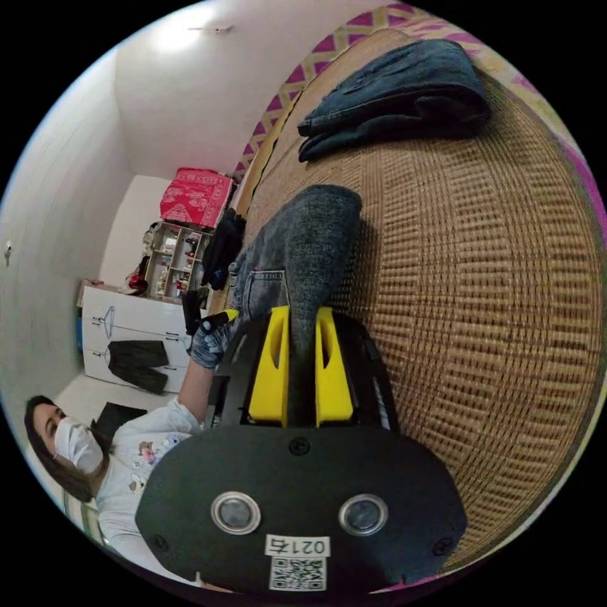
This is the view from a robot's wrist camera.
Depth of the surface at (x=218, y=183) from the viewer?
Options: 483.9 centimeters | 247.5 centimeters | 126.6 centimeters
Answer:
247.5 centimeters
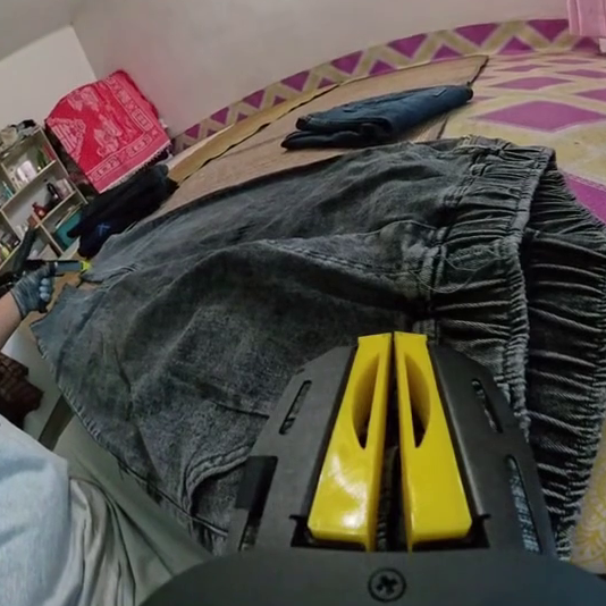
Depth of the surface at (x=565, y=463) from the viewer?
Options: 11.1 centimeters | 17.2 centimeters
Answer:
11.1 centimeters
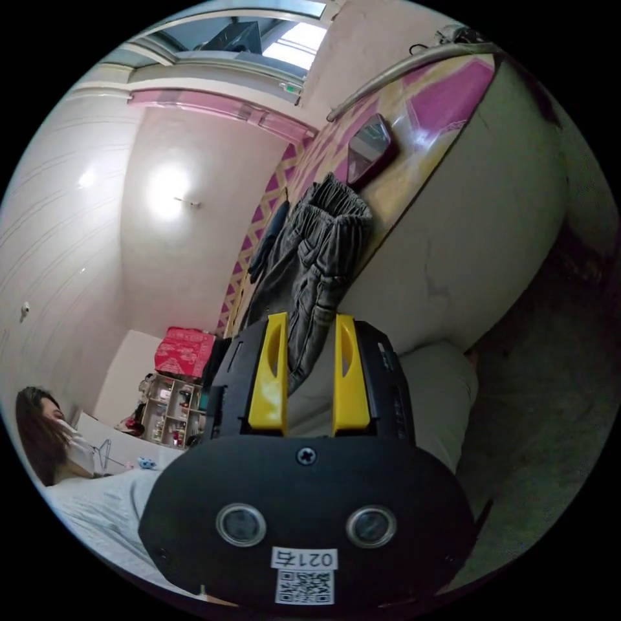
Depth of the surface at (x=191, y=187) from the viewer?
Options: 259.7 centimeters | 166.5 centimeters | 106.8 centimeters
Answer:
166.5 centimeters
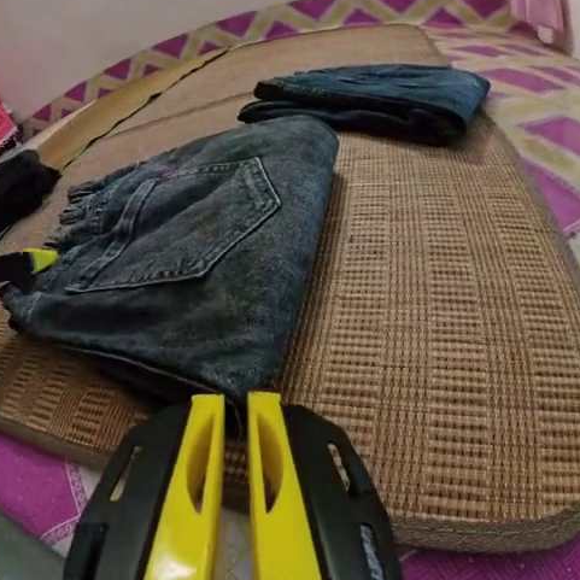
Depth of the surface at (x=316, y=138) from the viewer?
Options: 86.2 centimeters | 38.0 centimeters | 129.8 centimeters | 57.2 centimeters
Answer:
38.0 centimeters
